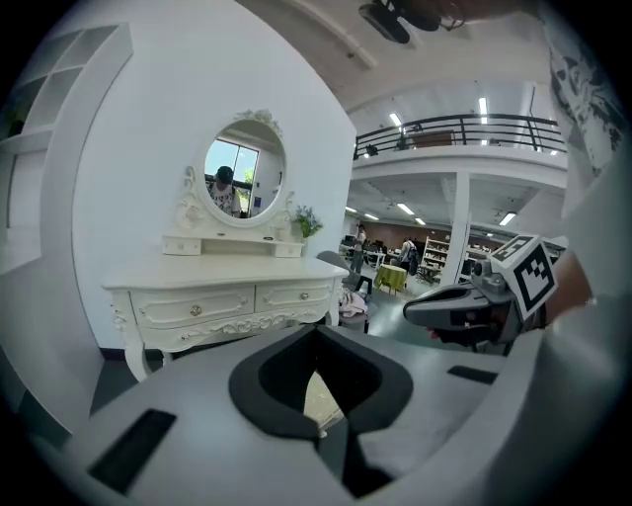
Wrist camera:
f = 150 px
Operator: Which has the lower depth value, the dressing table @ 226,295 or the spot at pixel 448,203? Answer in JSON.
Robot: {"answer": "dressing table @ 226,295"}
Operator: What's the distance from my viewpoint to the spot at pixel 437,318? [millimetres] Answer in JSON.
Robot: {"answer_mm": 138}
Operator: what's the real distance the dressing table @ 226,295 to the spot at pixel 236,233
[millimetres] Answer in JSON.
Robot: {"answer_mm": 441}
